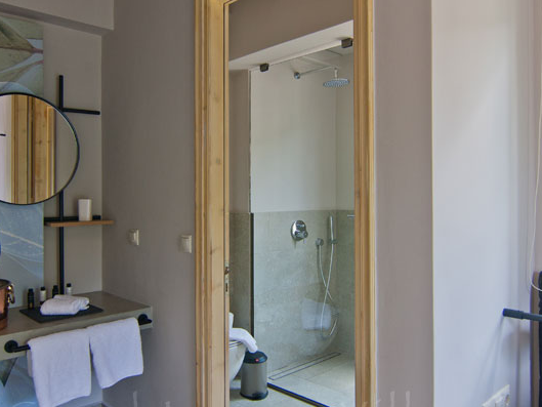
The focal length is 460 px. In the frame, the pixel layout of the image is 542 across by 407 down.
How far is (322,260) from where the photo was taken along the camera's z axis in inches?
142

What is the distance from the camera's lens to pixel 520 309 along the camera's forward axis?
1.89 m

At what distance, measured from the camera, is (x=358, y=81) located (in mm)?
1470

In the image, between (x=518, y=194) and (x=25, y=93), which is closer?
(x=518, y=194)

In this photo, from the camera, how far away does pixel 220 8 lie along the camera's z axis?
2.09 metres

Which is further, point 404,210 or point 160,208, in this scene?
point 160,208

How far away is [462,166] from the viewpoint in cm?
149

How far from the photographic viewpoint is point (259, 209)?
132 inches

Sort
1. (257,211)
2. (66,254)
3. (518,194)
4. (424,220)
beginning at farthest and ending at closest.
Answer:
(257,211) → (66,254) → (518,194) → (424,220)

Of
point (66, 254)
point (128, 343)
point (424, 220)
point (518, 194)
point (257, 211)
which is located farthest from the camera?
point (257, 211)

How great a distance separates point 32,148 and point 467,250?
7.29 ft

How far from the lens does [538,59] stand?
6.24 ft

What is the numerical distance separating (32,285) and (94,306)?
14.8 inches

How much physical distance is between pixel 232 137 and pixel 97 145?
3.42ft

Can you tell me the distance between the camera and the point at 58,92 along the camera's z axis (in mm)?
2637

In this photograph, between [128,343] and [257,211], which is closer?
[128,343]

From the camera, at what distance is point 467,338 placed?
154 centimetres

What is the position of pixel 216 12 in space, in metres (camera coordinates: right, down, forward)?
(-0.25, -0.87, 2.07)

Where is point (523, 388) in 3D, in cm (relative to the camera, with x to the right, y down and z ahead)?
(101, 74, 189)

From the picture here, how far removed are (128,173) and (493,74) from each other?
189 cm

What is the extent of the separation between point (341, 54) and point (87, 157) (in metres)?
1.96

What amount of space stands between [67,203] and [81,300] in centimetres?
69

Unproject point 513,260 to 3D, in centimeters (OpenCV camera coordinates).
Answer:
(95, 22, 183)
